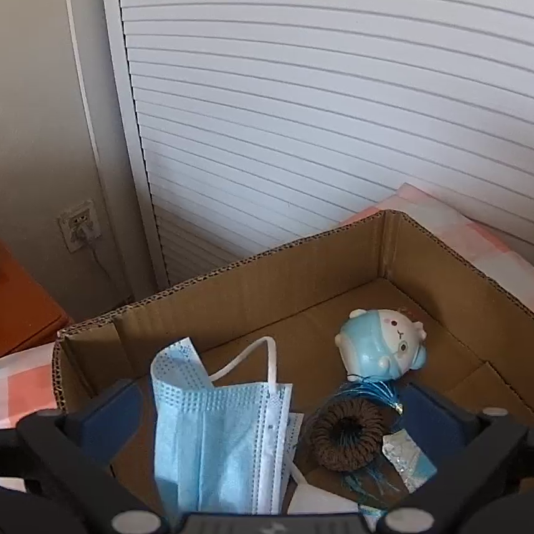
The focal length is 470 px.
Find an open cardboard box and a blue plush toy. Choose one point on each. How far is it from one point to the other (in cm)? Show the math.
Open cardboard box: pixel (256, 263), depth ≈ 29.7 cm
Blue plush toy: pixel (381, 344), depth ≈ 26.1 cm
Gap in the image plane ≈ 8.7 cm
Depth gap = 29.7 - 26.1 = 3.6 cm
Total distance = sqrt(gap in the image plane^2 + depth gap^2) = sqrt(8.7^2 + 3.6^2) = 9.4 cm
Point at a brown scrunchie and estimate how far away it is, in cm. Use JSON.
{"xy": [347, 435], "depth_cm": 24.4}
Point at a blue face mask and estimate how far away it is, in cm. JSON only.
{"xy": [216, 438], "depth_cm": 20.9}
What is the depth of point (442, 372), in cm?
28.7
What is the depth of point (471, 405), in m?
0.26
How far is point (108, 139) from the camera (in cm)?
84.0
